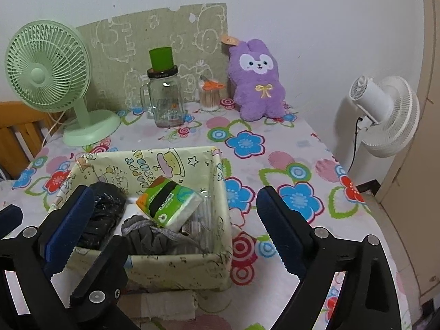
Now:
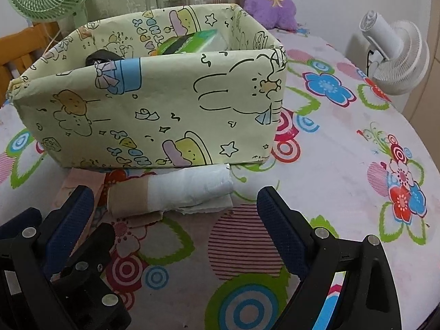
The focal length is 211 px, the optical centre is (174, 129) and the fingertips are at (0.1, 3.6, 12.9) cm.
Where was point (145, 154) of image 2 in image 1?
[139, 282]
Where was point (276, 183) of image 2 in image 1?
[228, 302]
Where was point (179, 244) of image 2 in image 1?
out of view
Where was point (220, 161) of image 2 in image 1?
[190, 288]
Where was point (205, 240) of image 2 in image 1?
out of view
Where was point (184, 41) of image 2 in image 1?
[166, 196]
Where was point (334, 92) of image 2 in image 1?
[303, 207]
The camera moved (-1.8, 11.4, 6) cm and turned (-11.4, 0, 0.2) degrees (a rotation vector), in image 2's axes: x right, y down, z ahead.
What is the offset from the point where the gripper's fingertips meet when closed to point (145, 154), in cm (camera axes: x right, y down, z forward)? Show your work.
Same point in image 1: (139, 282)
Lens distortion: too large to triangulate
Estimated depth: about 16.0 cm
Right of the camera = (x - centre x) * depth / focal length = (145 - 174) * 16.0 / 211 = -2.2 cm
Down from the camera = (y - centre y) * depth / focal length = (154 - 129) * 16.0 / 211 = 1.9 cm
Offset = (right, down, depth) - fingertips = (-2.2, 1.9, 16.0) - (0.1, 3.6, 12.9) = (-2.3, -1.7, 3.1) cm
Between the fingers? no
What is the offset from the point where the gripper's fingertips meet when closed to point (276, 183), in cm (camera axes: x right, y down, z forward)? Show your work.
Same point in image 1: (228, 302)
Lens distortion: too large to triangulate
Estimated depth: about 14.9 cm
Right of the camera: about 8.0 cm
Down from the camera: about 4.2 cm
Offset = (right, down, depth) - fingertips = (8.0, 4.2, 14.9) - (0.1, 3.6, 12.9) = (7.9, 0.6, 2.0) cm
Between the fingers? no
